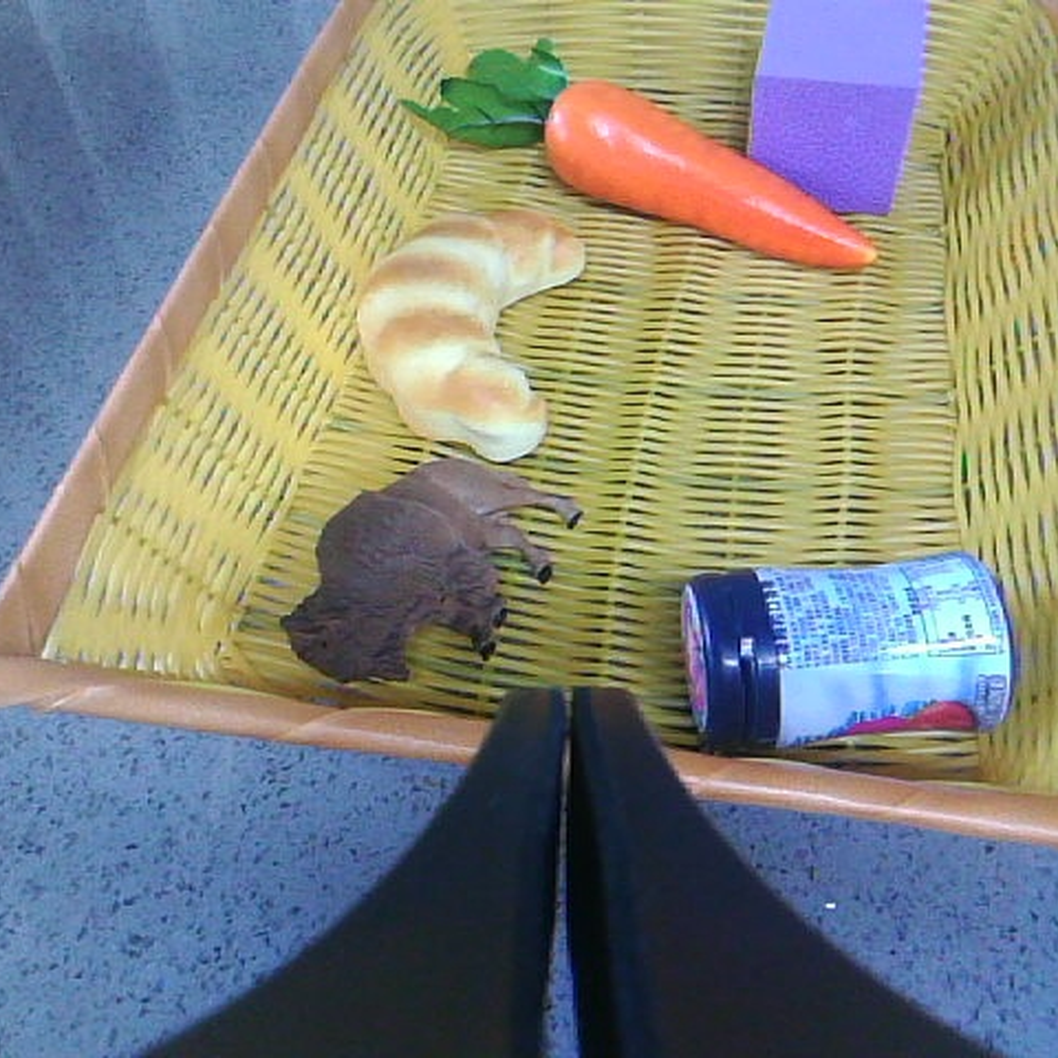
Turning the picture a quarter turn clockwise, is the carrot then below or above the croissant?
Answer: below
If the purple block at pixel (x=840, y=60) and the brown toy animal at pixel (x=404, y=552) traded places in a tray, with the brown toy animal moving to where the purple block at pixel (x=840, y=60) is, which way in the image would the brown toy animal move, left or right?
Answer: right
If you listed the objects in the order a Hebrew reader scans a line, which comes last, the carrot or the purple block at pixel (x=840, y=60)?
Answer: the carrot
